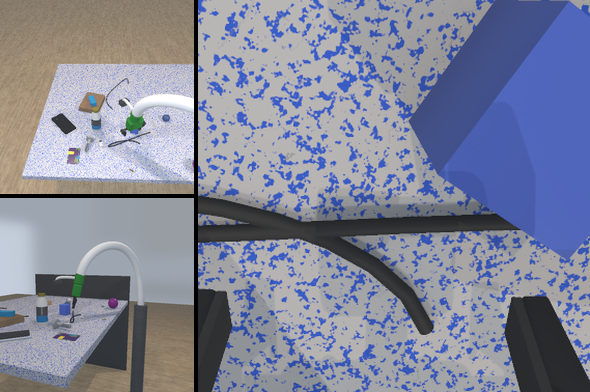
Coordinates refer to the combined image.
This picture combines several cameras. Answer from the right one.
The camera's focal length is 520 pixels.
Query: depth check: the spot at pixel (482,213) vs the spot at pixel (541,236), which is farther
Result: spot at pixel (482,213)
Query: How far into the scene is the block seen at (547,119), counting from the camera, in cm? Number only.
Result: 11.7
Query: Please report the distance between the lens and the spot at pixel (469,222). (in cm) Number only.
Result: 17.9
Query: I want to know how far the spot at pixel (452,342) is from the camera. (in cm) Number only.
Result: 20.3
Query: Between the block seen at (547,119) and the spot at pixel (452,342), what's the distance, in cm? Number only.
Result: 11.3
